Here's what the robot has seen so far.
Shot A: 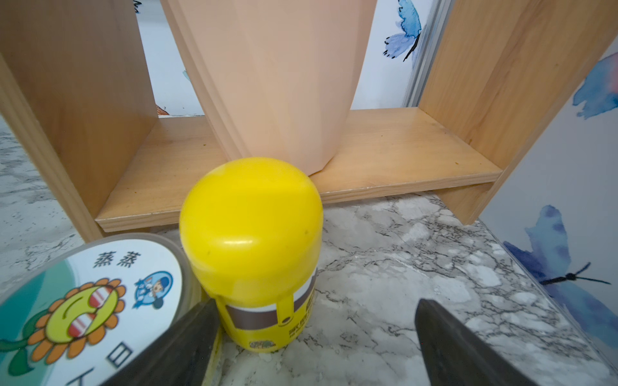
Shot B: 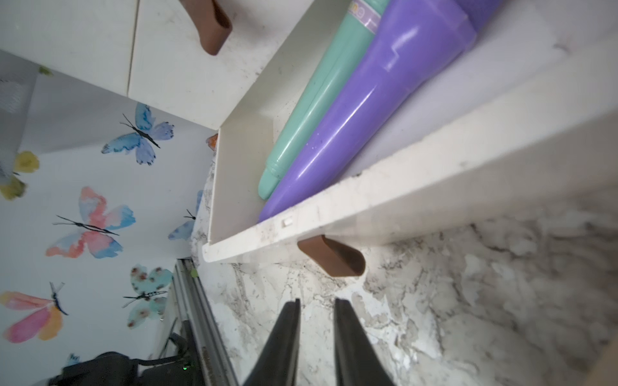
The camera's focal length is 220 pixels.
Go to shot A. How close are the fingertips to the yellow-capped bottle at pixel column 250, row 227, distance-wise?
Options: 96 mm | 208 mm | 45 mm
45 mm
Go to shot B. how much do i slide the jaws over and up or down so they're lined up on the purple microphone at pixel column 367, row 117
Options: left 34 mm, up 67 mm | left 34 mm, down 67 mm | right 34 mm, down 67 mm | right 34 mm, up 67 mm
right 34 mm, up 67 mm
